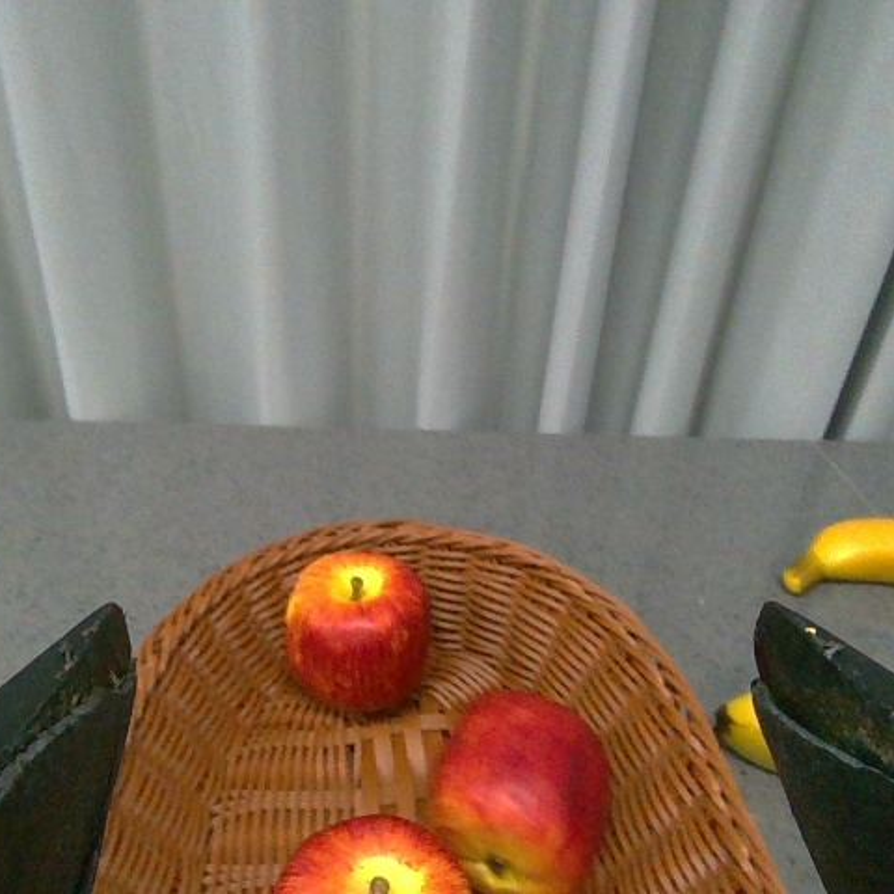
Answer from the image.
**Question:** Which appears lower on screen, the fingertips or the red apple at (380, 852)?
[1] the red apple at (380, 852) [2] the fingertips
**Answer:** 1

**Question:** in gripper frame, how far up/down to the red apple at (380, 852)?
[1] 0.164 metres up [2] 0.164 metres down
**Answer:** 2

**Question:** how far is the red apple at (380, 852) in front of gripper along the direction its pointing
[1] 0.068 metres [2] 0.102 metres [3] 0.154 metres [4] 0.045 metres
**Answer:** 1

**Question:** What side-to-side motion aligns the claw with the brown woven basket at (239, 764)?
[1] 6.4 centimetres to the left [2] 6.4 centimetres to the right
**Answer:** 1

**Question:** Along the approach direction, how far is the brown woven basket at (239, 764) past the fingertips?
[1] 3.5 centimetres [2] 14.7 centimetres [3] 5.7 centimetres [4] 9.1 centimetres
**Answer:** 2

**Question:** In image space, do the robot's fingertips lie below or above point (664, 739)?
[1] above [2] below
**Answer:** 1

